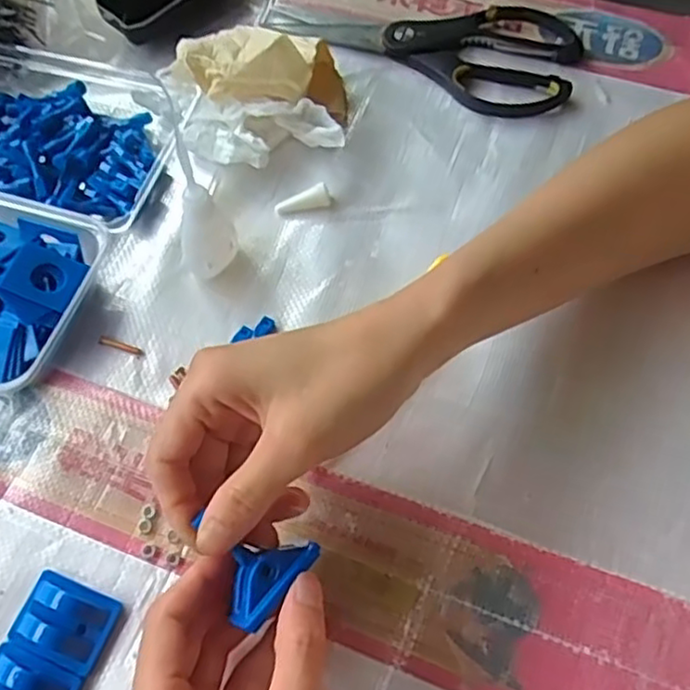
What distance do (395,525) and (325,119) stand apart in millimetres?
247

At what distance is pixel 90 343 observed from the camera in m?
0.391

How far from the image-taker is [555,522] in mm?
332

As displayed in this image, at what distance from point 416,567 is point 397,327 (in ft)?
0.409

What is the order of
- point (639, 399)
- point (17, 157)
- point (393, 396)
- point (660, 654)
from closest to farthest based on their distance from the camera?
point (393, 396) → point (660, 654) → point (639, 399) → point (17, 157)

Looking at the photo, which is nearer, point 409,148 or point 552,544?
point 552,544

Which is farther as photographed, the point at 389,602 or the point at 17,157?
the point at 17,157

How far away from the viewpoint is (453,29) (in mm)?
486

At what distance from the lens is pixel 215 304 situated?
0.400 metres

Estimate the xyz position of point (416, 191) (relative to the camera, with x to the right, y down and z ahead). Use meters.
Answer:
(0.045, -0.096, 0.429)

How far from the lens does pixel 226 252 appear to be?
0.406m

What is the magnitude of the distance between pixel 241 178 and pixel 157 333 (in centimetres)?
11.7

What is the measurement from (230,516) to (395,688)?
11.4cm

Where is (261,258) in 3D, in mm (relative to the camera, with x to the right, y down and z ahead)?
(-51, -53, 417)

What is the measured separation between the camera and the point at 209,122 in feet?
1.440

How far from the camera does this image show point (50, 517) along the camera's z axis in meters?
0.345

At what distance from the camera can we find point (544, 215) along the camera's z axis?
311 mm

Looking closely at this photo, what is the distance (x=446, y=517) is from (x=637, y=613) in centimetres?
9.4

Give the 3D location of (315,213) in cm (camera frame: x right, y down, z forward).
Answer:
(-1.8, -8.2, 42.5)

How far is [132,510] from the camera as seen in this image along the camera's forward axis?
344mm

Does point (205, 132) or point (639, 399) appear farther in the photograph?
point (205, 132)

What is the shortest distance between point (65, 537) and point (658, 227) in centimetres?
33.5

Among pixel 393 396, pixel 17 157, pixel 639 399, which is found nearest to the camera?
pixel 393 396
